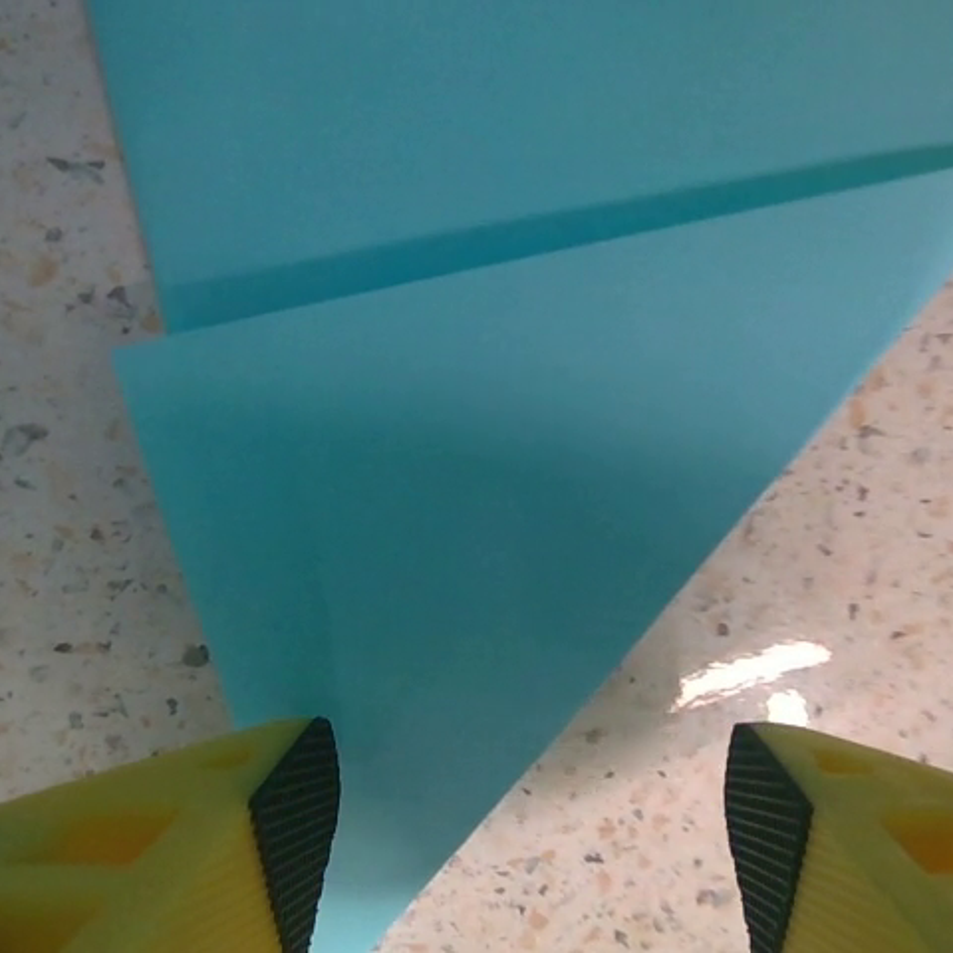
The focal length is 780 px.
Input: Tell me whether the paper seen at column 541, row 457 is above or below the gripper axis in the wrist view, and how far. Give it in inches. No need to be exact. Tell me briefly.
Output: The paper seen at column 541, row 457 is 1 in up.
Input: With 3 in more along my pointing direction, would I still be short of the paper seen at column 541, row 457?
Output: no
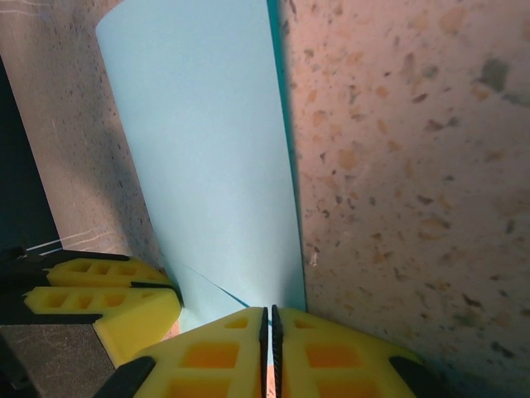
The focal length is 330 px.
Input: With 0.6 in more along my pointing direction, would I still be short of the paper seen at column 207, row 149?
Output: yes
